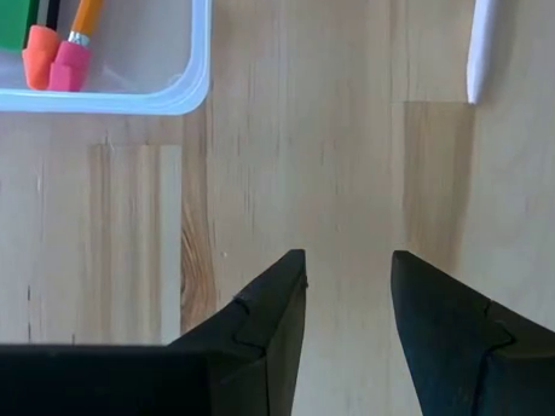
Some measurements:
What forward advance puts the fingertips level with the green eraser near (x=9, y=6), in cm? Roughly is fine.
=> 8 centimetres.
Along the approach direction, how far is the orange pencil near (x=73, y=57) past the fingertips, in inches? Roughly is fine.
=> 3 inches.
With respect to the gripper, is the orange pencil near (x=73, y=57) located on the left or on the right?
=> Left.
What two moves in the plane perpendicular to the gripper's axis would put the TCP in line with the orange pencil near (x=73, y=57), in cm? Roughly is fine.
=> Left 11 centimetres, then up 6 centimetres.
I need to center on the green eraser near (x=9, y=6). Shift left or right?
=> Left.
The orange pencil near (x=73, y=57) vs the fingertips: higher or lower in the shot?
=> Higher.
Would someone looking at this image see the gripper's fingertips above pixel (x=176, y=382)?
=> Yes.
